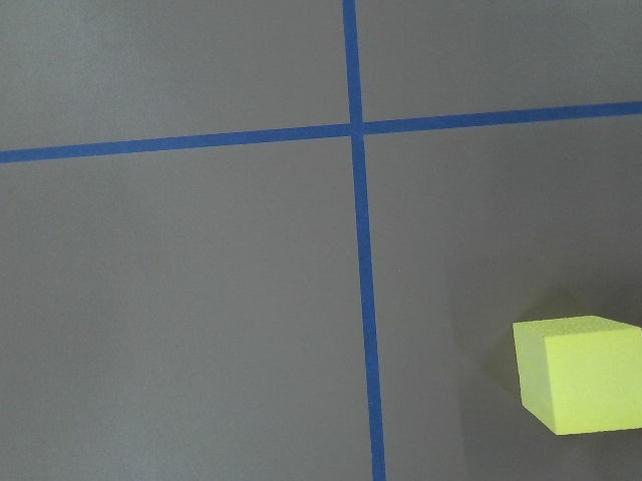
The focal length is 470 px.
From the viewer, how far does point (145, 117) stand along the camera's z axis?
37.8 centimetres

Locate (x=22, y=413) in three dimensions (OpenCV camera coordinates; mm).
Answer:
(-244, 140, 379)

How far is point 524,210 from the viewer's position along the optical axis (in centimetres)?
35.5

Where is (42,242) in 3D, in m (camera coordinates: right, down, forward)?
(-0.228, 0.000, 0.381)

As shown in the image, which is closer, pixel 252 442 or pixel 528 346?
pixel 528 346

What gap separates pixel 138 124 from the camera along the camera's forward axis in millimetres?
378

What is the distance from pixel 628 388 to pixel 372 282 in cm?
17.7

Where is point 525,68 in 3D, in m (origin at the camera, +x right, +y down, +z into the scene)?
(0.157, -0.134, 0.357)

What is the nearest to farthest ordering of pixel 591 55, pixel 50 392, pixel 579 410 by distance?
pixel 579 410, pixel 591 55, pixel 50 392

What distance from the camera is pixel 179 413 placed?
37.0cm

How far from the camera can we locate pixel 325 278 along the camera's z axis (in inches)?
14.34

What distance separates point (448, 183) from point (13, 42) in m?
0.379

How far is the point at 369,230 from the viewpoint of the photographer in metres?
0.363

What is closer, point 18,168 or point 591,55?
point 591,55

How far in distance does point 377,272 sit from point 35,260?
27.9 cm

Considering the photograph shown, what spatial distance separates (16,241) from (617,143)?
48.2 centimetres

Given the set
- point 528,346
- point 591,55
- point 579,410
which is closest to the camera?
point 579,410

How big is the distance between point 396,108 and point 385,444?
26.0 centimetres

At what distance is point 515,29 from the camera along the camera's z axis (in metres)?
0.358

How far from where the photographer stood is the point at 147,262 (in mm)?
375

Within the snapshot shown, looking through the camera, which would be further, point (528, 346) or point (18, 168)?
point (18, 168)

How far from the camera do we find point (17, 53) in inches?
15.28

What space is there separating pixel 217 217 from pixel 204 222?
11mm
